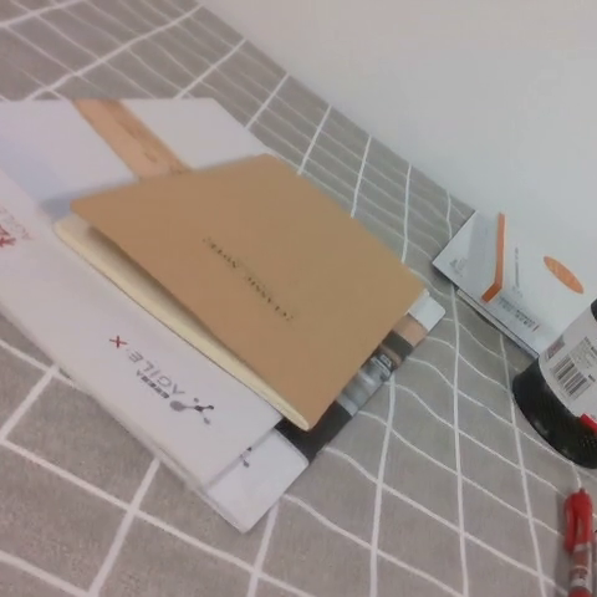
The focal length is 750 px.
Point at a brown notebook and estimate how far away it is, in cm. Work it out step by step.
Location: (286, 279)
Edge pixels: (172, 177), (369, 356)
Size in pixels = sqrt((369 - 172)**2 + (356 - 177)**2) = 266 px
Real size ~ 14.1 cm
Depth = focal length * real size / size in pixels = 750 * 14.1 / 266 = 39.8 cm
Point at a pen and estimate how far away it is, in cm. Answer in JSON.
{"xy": [578, 510], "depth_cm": 42.4}
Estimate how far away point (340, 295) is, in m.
0.42
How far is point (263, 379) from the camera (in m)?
0.33
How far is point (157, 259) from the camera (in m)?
0.34
